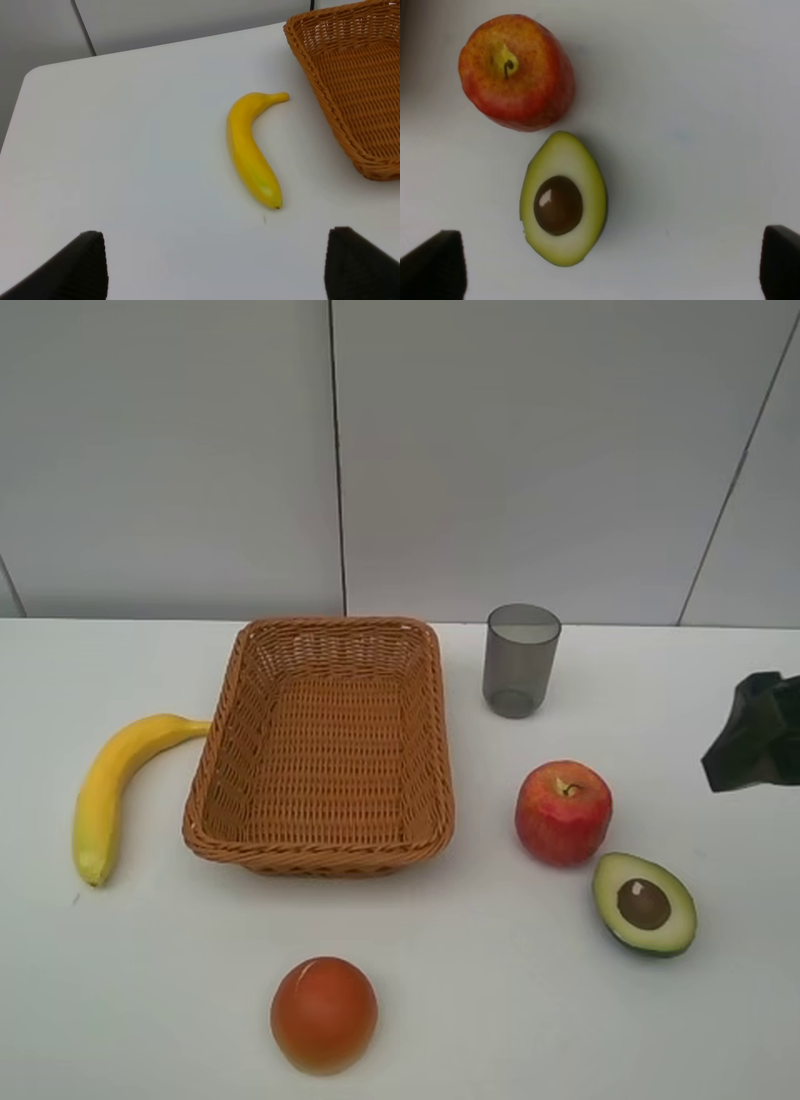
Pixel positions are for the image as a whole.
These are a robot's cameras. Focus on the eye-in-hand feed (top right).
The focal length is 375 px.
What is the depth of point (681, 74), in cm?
30.7
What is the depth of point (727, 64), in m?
0.304
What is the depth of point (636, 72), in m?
0.310
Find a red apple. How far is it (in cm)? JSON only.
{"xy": [517, 71], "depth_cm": 24.7}
